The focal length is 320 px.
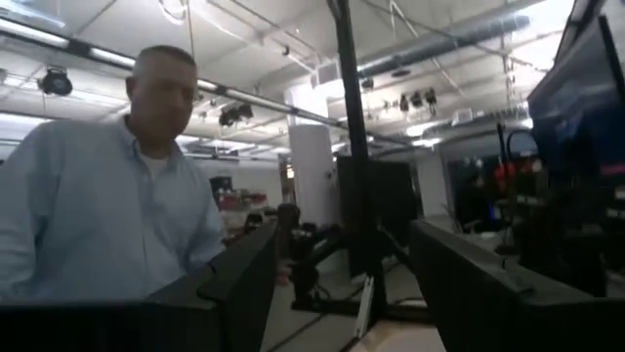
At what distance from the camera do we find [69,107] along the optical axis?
12.995 feet

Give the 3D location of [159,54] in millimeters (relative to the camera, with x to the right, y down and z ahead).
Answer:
(-331, -263, 673)

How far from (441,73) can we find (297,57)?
1978mm

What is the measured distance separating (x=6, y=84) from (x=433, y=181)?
5.091 meters

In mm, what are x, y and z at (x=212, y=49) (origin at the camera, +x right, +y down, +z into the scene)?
(-1146, -1442, 3552)

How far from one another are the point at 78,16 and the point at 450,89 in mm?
4436

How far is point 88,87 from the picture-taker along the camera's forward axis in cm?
379.6

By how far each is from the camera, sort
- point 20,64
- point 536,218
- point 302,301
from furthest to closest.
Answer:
point 20,64
point 302,301
point 536,218

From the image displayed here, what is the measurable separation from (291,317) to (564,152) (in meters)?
1.055

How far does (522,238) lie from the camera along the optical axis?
1.941 feet

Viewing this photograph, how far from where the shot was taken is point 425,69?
4139 millimetres

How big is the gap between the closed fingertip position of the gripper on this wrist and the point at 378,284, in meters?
0.712

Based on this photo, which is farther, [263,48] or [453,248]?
[263,48]

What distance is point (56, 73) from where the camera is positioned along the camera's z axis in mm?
3450

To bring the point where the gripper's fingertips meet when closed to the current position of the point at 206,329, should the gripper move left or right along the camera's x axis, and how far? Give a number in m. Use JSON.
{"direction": "left", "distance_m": 0.028}

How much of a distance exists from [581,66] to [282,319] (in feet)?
3.631

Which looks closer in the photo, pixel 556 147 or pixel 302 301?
pixel 302 301

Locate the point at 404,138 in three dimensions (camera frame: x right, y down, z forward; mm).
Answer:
(1287, -556, 4500)

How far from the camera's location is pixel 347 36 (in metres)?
0.871

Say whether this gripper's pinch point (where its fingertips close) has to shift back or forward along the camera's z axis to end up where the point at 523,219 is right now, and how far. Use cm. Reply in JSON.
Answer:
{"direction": "forward", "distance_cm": 44.2}

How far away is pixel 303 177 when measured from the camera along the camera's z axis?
3919 mm

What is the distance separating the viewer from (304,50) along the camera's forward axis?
12.809 feet

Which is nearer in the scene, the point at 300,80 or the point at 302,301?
the point at 302,301

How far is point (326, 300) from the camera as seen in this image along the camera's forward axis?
87.6 cm

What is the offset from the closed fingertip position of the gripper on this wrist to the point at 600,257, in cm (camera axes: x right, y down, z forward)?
(44.6, 10.9, 39.2)

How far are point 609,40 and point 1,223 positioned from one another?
1.341 meters

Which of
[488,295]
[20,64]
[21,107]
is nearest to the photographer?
[488,295]
